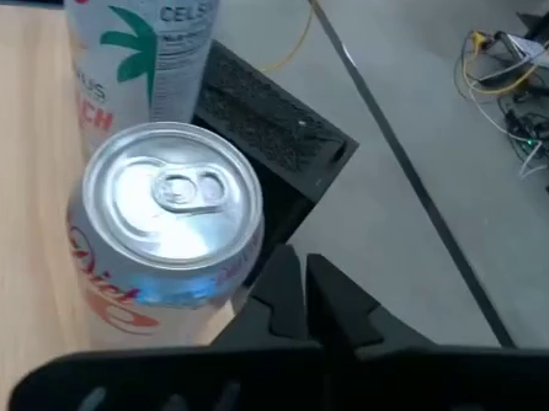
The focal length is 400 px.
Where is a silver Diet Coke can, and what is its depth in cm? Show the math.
Pixel: (164, 207)
Edge pixels: (70, 238), (263, 228)
Size in the image = √((263 − 70)² + (238 − 228)²) = 193 px
Actual size ≈ 5.9 cm
Depth = focal length × actual size / size in the image = 400 × 5.9 / 193 = 12.2 cm
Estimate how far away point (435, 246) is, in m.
1.665
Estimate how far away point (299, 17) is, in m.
2.251
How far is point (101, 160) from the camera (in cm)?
12.2
